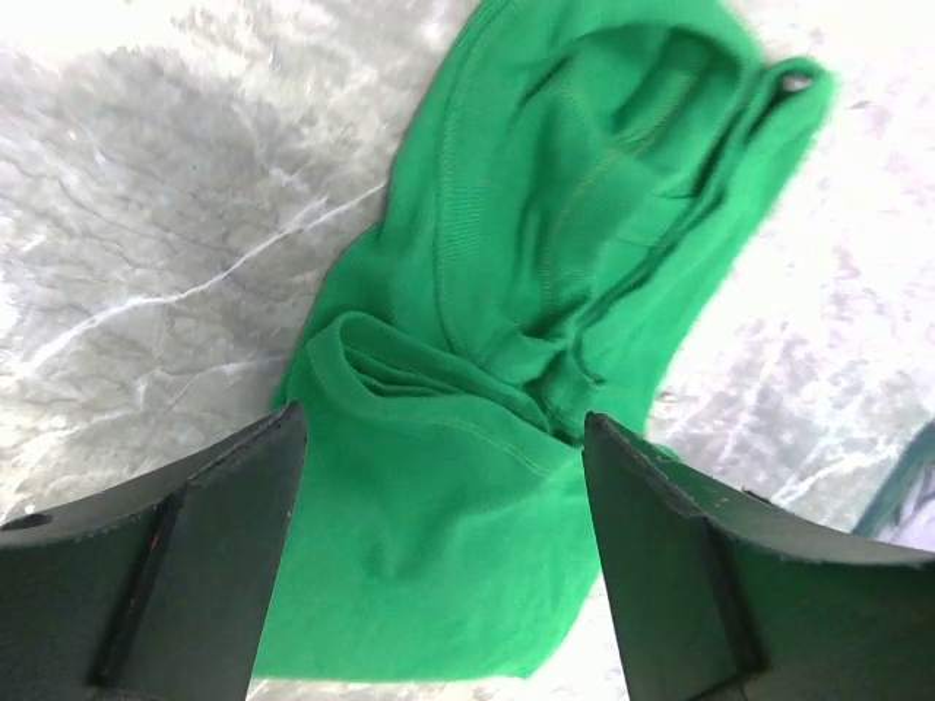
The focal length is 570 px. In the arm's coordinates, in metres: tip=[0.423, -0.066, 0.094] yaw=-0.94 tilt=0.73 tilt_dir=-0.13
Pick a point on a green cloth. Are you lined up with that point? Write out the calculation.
Green cloth: pixel (599, 149)
Going straight down, the gripper lands at: (352, 346)
Error right in the picture ≈ 0.098 m
Error up in the picture ≈ 0.065 m
Picture right, in the arm's axes = (cos(yaw), sin(yaw)) = (cos(-0.94), sin(-0.94)) = (0.590, -0.808)
Picture up, in the arm's axes = (-sin(yaw), cos(yaw)) = (0.808, 0.590)
Move = error right × picture right + error up × picture up = 0.098 × (0.590, -0.808) + 0.065 × (0.808, 0.590) = (0.110, -0.041) m
Target = tip + move = (0.423, -0.066) + (0.110, -0.041) = (0.533, -0.107) m
Length of the move = √(0.110² + (-0.041)²) = 0.117 m
Lined up (within 0.02 m)? 0.117 ≥ 0.02, so no
